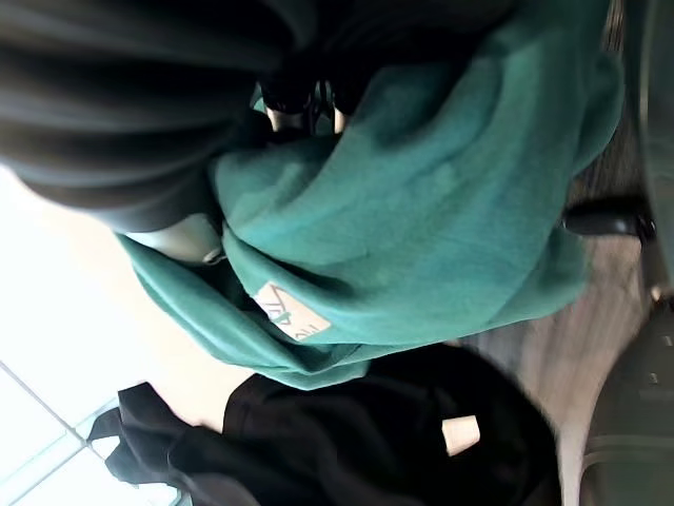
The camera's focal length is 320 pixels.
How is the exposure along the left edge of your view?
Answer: The lower left side is very bright and washed out.
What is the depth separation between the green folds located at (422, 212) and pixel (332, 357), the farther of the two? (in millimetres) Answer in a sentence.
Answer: Depth difference is 54 mm.
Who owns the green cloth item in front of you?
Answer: Can't tell from the photo
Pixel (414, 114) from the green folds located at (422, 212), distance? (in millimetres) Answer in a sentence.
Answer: It's about 19 mm.
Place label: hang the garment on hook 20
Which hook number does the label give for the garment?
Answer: Hook 20
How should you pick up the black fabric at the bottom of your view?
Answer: Pinch a fold and lift gently
